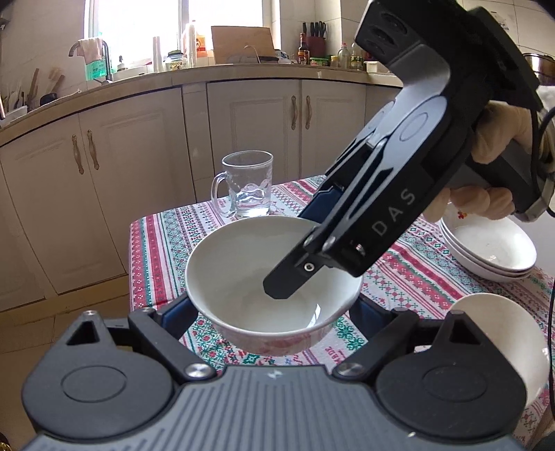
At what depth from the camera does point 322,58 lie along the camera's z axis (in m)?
1.235

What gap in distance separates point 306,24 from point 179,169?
1.145 m

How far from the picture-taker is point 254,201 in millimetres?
400

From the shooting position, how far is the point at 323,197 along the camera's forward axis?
0.656ft

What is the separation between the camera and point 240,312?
0.178m

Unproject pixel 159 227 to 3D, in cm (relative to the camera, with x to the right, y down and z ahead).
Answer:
(-19.8, -1.3, 41.3)

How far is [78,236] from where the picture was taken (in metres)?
0.782

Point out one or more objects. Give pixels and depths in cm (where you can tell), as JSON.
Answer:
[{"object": "white bowl", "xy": [243, 271], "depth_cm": 19.2}, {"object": "glass mug", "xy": [248, 189]}]

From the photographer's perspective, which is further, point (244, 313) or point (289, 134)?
point (289, 134)

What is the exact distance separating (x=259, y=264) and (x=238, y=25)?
1.548 metres

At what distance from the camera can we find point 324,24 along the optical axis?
1.145m

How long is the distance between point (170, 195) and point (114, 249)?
322mm

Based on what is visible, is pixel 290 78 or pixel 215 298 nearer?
pixel 215 298

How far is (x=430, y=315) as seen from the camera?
0.239 m

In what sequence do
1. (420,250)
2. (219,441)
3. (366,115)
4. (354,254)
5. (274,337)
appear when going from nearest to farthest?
(219,441)
(354,254)
(274,337)
(420,250)
(366,115)

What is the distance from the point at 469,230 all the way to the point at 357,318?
0.362 m

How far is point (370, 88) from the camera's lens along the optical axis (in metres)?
1.024

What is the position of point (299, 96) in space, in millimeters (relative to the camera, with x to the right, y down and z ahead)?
(97, -558, 947)
